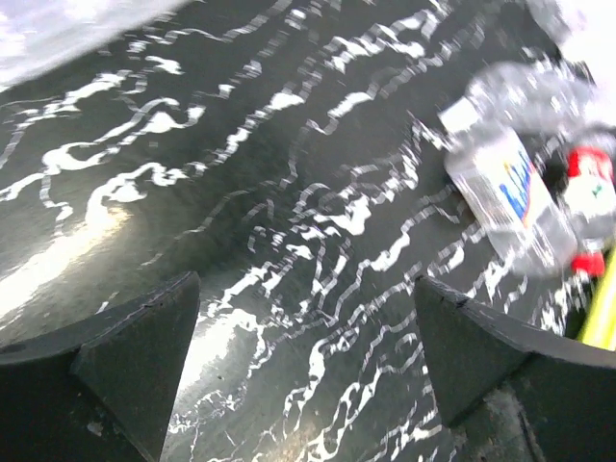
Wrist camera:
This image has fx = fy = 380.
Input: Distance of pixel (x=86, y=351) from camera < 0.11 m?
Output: yes
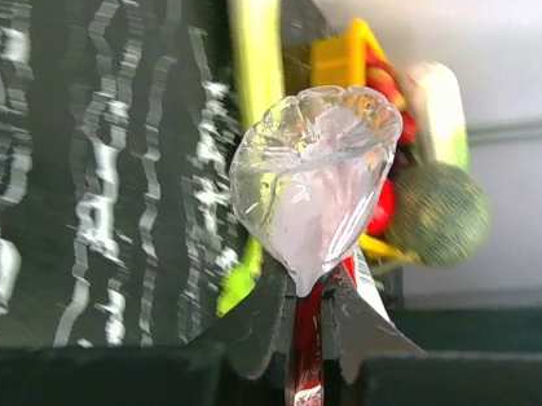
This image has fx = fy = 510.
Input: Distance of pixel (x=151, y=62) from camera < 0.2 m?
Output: no
